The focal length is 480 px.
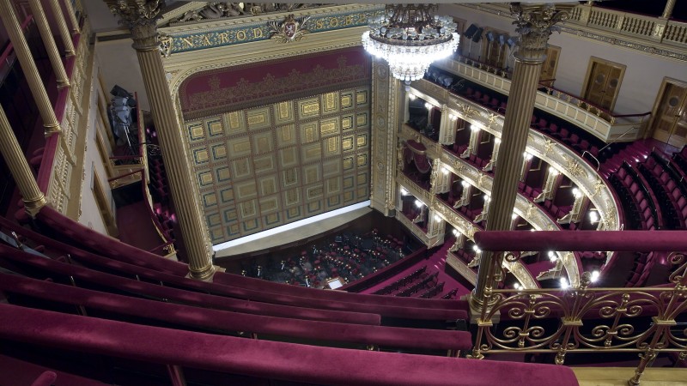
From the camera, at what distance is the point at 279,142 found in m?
14.6

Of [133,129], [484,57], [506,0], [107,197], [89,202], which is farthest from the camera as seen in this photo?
[484,57]

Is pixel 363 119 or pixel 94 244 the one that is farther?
pixel 363 119

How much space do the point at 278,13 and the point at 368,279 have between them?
315 inches

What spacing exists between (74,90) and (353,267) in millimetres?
10340

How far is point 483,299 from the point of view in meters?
2.72

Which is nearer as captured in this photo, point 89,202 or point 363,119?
point 89,202

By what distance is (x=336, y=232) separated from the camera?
16.0m

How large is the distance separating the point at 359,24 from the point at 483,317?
40.4 ft

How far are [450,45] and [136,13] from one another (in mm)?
5467

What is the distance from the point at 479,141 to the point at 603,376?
12562mm

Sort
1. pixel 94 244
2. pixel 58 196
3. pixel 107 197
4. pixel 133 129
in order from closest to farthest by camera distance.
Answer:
pixel 94 244 → pixel 58 196 → pixel 107 197 → pixel 133 129

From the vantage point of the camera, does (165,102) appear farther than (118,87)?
No

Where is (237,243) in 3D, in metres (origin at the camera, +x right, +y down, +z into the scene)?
(-3.40, 1.61, 15.27)

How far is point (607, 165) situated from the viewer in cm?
1027

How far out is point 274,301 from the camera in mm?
3584

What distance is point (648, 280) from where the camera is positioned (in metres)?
6.11

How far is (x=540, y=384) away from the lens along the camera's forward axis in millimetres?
1252

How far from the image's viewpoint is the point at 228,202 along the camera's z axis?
14.7 m

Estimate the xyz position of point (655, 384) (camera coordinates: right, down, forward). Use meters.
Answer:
(1.66, 1.02, 2.53)

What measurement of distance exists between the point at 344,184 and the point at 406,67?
842cm

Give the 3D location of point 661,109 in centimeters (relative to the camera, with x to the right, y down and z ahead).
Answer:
(697, -184, 1044)

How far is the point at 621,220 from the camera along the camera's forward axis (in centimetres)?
839
